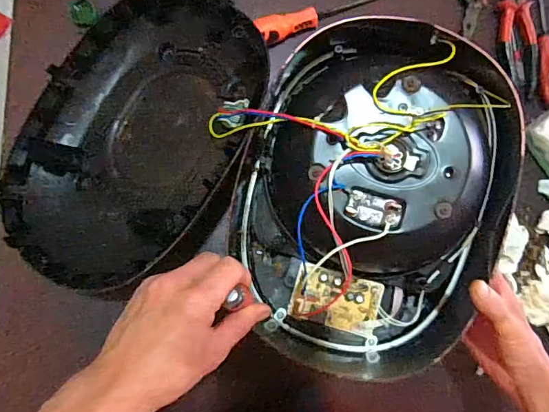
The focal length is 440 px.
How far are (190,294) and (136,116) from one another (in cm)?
30.7

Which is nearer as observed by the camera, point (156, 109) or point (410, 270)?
point (410, 270)

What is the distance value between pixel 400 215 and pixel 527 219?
1.010 feet

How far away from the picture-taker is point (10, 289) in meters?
0.56

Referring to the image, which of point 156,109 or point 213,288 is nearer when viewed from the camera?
point 213,288

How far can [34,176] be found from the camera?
1.794ft

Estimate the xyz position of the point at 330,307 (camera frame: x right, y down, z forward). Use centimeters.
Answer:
(6.5, 11.3, 49.5)

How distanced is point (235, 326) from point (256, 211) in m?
0.18

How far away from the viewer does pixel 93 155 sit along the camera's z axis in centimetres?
55.6

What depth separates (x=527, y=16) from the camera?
1.927 ft

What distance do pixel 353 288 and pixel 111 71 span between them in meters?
0.39

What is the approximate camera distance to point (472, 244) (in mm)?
491

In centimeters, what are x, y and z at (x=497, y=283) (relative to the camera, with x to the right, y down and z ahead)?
(23.0, 7.9, 43.9)

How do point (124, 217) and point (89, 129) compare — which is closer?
point (124, 217)

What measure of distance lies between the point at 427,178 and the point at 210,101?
27.0 cm

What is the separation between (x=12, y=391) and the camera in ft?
1.81

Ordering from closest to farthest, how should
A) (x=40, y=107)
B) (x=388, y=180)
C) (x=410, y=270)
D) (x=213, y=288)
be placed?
(x=213, y=288) → (x=388, y=180) → (x=410, y=270) → (x=40, y=107)

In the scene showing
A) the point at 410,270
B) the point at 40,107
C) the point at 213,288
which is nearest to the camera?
the point at 213,288

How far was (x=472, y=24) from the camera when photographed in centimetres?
59.6

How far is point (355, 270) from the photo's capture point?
1.627 ft

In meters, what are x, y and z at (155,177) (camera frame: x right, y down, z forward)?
(-0.137, -0.034, 0.527)

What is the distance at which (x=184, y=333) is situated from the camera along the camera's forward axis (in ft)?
1.05

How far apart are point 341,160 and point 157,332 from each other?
0.20 m
